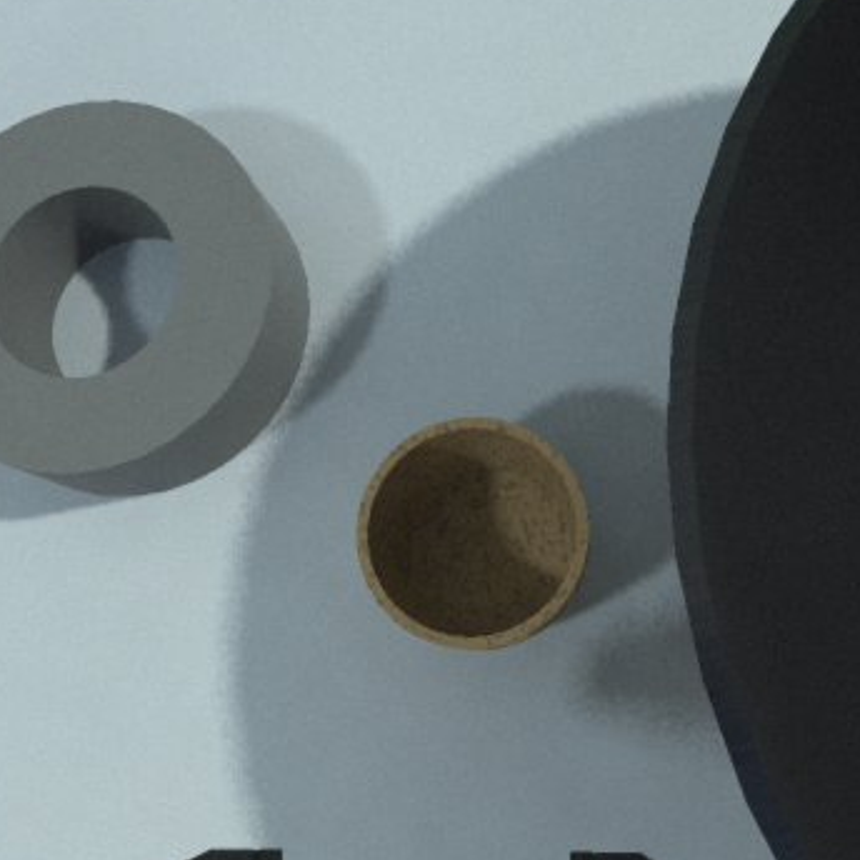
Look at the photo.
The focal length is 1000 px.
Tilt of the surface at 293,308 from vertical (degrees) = 0
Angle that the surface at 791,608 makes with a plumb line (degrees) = 32
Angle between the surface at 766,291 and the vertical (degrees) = 29
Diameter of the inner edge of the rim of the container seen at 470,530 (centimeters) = 2.9
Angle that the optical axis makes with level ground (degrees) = 72
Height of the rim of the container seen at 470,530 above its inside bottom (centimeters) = 2.1
